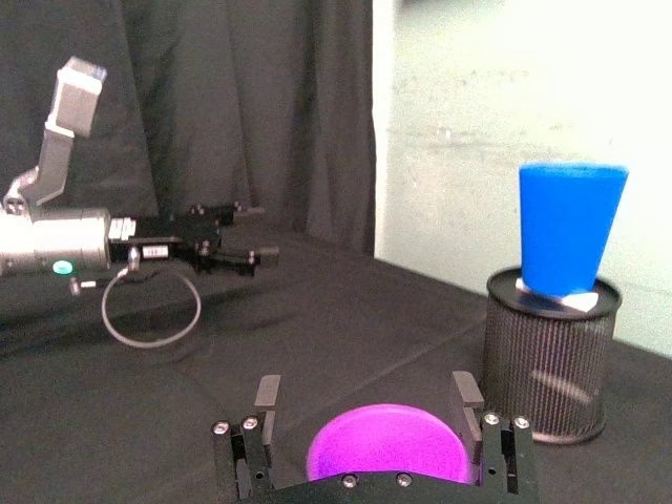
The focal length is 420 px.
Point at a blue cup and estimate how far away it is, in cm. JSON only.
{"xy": [570, 200], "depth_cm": 24.5}
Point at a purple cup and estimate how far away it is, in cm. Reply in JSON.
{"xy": [374, 438], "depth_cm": 19.8}
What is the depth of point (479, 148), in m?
0.81
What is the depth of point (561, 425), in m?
0.27
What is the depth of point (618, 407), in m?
0.31
